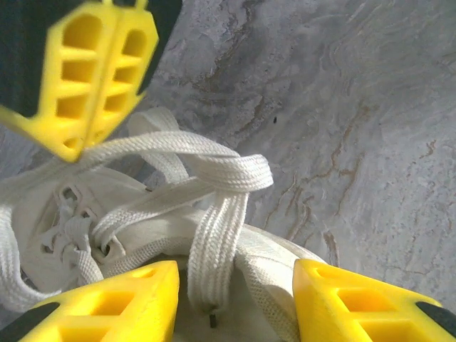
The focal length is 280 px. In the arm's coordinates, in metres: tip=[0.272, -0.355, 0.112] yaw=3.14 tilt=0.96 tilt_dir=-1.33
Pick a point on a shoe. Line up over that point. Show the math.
Shoe: at (285, 256)
Spot straight below the gripper: (241, 278)
Gap right in the picture ≈ 0.013 m
Gap up in the picture ≈ 0.011 m
Picture right, in the arm's axes = (cos(yaw), sin(yaw)) = (cos(3.14), sin(3.14)) = (-1.000, 0.002)
Picture up, in the arm's axes = (-sin(yaw), cos(yaw)) = (-0.002, -1.000)
Move = gap right * picture right + gap up * picture up = 0.013 * (-1.000, 0.002) + 0.011 * (-0.002, -1.000) = (-0.013, -0.011) m
Target = tip + move = (0.272, -0.355) + (-0.013, -0.011) = (0.259, -0.366) m
Length of the move = sqrt((-0.013)^2 + (-0.011)^2) = 0.017 m
Already lined up (within 0.02 m)? 0.017 < 0.02, so yes
